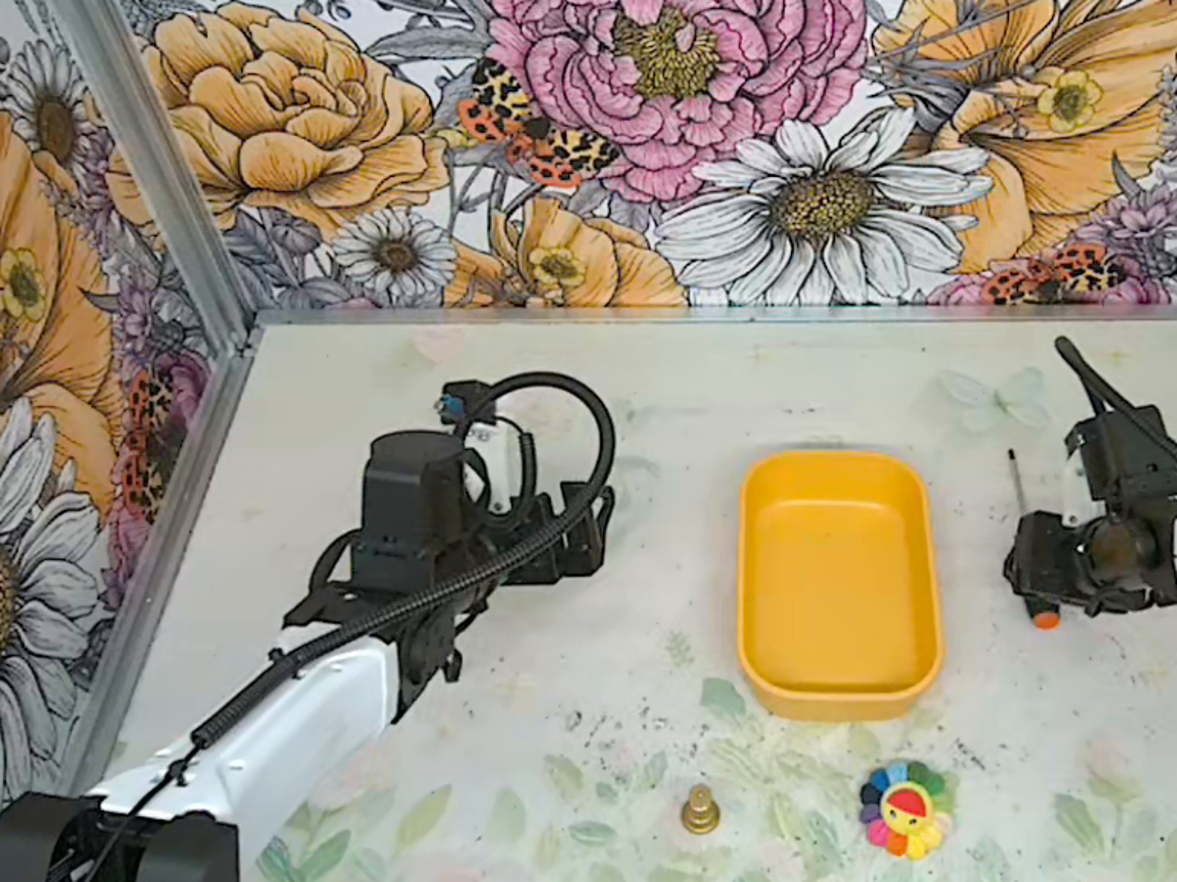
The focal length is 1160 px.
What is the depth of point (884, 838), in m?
0.88
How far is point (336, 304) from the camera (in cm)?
127.4
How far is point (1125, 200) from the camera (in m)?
1.18
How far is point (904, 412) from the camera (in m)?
1.17
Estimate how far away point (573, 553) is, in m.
0.82
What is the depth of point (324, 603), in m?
0.66
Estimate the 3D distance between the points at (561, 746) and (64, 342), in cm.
53.6
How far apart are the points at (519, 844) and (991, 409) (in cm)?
60.8
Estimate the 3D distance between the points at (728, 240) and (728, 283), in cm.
6.2
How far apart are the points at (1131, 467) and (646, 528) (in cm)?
45.2
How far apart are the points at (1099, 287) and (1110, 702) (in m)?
0.50
